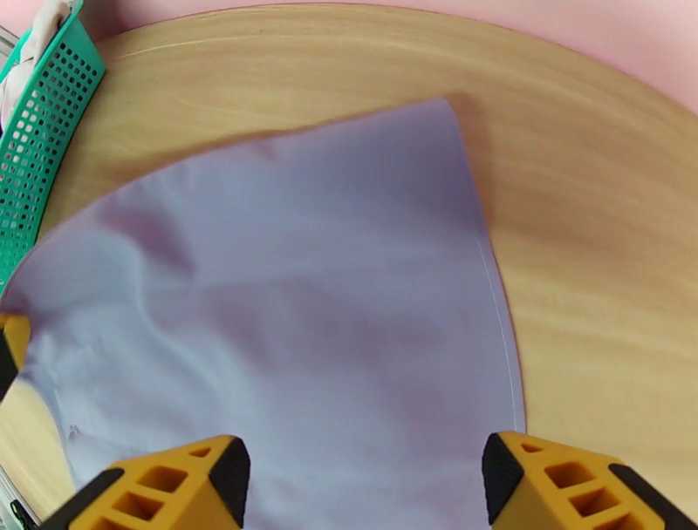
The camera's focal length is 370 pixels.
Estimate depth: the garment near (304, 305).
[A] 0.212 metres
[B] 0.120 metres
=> [A]
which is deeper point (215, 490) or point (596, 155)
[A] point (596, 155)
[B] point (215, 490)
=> [A]
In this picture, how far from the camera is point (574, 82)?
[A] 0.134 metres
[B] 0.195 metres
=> [B]
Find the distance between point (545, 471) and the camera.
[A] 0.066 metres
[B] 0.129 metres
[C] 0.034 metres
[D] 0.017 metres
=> [A]
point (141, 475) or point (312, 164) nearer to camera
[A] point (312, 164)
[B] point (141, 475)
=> [B]
